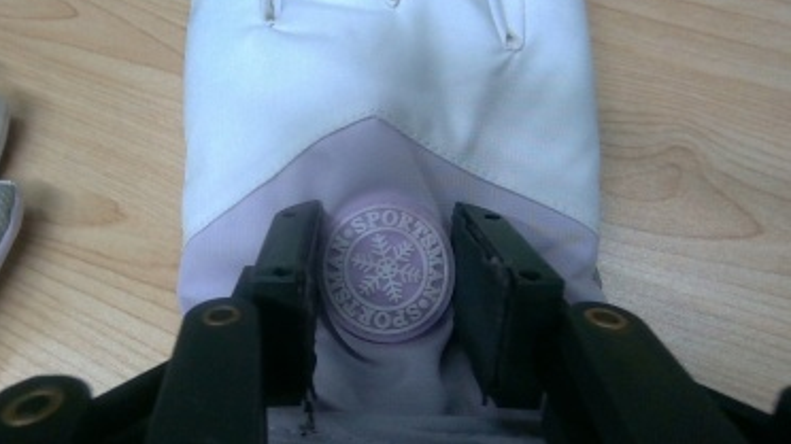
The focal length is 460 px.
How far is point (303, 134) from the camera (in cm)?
9.5
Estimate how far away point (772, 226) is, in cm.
11.5
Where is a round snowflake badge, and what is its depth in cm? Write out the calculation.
Pixel: (388, 258)
Edges: (386, 205), (386, 340)
Apparent size = 340 - 205 = 135 px
Real size ~ 2.6 cm
Depth = focal length * real size / apparent size = 460 * 2.6 / 135 = 8.9 cm
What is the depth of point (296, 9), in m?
0.104
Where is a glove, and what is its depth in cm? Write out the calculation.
Pixel: (392, 83)
Edges: (183, 197), (598, 197)
Apparent size = 598 - 183 = 415 px
Real size ~ 8.9 cm
Depth = focal length * real size / apparent size = 460 * 8.9 / 415 = 9.9 cm
